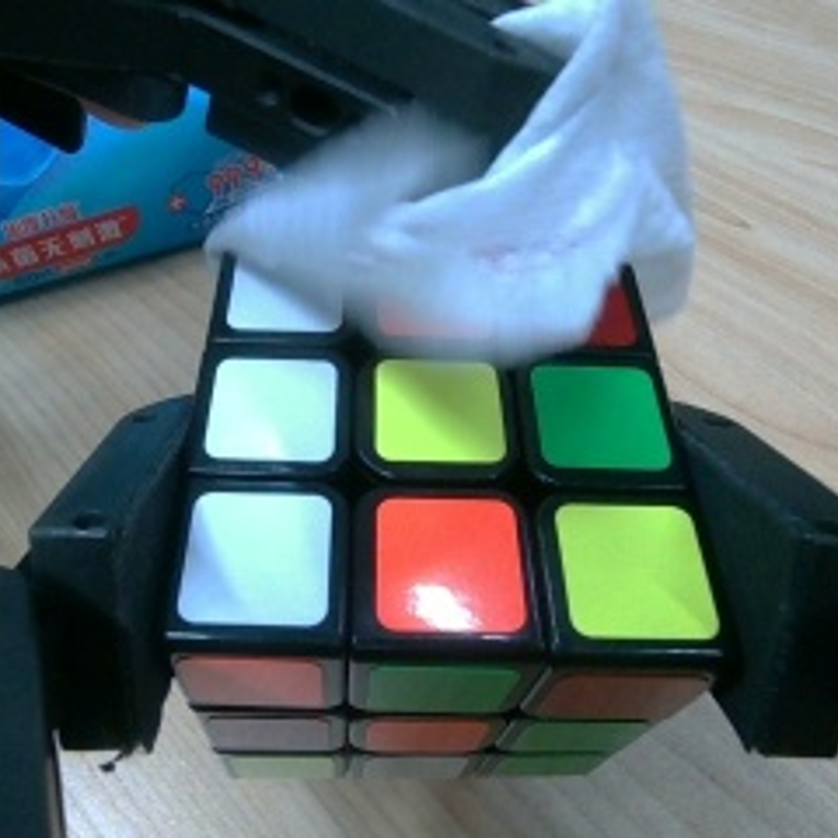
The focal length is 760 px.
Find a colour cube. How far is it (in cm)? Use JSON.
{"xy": [438, 525], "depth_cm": 8.1}
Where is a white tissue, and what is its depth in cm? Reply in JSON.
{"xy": [480, 193], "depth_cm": 8.1}
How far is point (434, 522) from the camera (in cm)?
8.1
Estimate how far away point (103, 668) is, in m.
0.070
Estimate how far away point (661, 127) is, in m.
0.084
